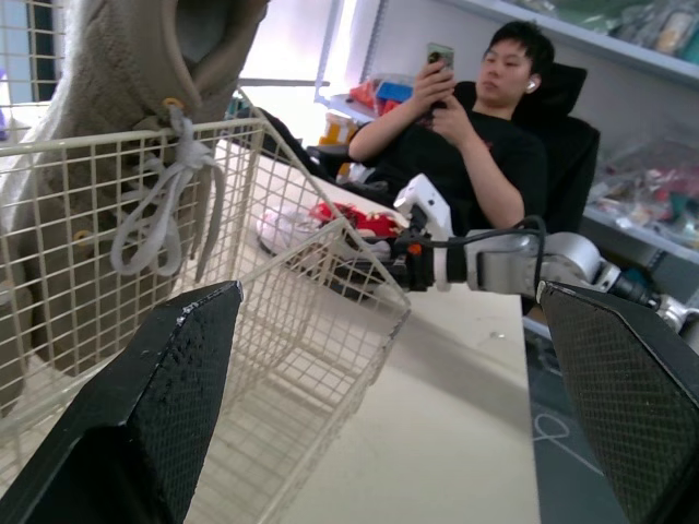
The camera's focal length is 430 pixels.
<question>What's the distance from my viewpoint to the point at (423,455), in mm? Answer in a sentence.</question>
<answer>From the lens, the point at (423,455) is about 332 mm away.</answer>
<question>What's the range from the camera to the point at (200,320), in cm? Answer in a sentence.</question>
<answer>The point at (200,320) appears at a camera distance of 7.7 cm.</answer>
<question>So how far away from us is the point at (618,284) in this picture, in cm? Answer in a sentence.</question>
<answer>From where the picture was taken, the point at (618,284) is about 43.0 cm away.</answer>
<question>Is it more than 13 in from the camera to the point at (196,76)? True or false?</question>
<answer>False.</answer>
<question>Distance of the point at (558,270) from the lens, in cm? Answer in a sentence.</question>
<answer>The camera sees the point at (558,270) at a depth of 42.5 cm.</answer>
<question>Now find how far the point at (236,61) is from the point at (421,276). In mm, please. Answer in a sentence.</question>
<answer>The Euclidean distance from the point at (421,276) to the point at (236,61) measures 308 mm.</answer>
